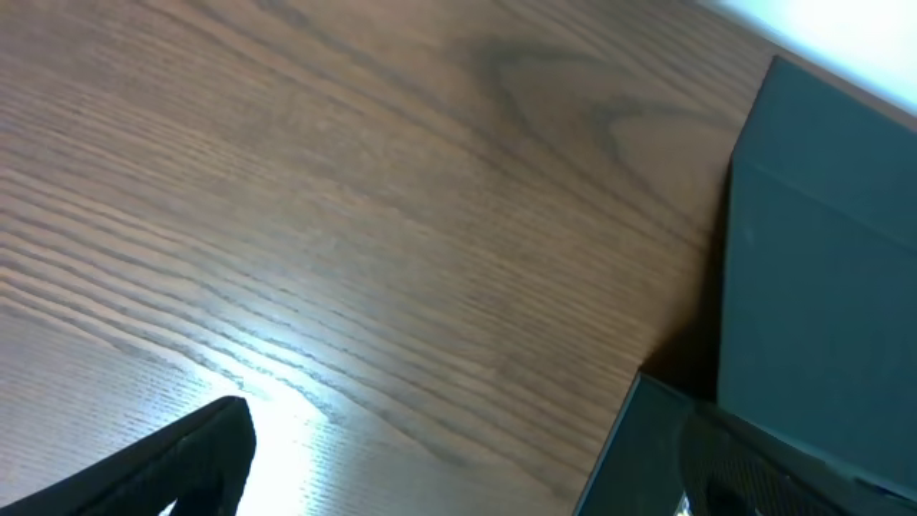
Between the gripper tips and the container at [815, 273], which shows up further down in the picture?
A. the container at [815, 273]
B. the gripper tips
B
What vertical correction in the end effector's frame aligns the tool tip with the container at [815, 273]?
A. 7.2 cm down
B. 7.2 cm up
A
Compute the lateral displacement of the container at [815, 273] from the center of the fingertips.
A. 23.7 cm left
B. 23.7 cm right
B
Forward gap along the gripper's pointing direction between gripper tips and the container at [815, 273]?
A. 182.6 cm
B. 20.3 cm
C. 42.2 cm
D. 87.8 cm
B
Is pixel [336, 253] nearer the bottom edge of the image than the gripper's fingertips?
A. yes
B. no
B
